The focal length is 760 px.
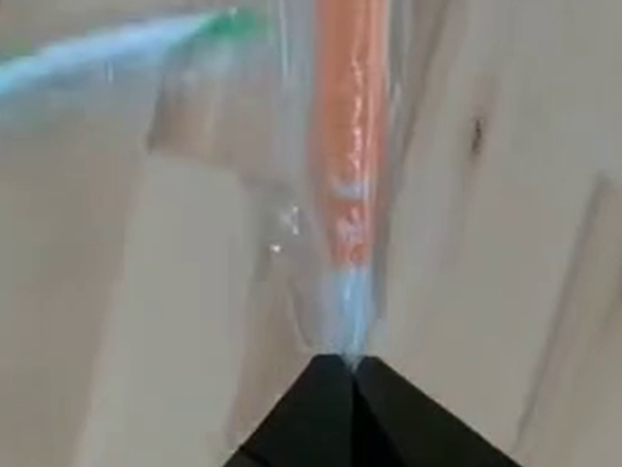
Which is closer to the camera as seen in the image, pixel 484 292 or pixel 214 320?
pixel 214 320

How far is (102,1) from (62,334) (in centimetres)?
8.8

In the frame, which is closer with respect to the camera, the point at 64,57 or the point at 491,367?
the point at 64,57

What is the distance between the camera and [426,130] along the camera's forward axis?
23.8cm

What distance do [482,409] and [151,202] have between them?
0.461 feet

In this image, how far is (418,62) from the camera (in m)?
0.232

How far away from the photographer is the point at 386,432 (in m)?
0.080

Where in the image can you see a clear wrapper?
(343, 43)

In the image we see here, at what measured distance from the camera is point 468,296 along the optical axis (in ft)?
0.845

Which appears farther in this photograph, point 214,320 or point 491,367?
point 491,367

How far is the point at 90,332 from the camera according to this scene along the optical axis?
0.207 meters

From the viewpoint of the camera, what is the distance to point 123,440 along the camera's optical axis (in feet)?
0.713

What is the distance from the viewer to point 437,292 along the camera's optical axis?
25.2 cm

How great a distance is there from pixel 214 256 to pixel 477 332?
0.325ft

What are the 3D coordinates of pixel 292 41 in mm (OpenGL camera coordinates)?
(-6, 54, -215)

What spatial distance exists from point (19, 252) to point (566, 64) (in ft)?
0.592

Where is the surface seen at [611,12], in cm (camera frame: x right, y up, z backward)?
(9.9, 7.3, -25.8)

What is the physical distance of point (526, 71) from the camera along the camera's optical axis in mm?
249
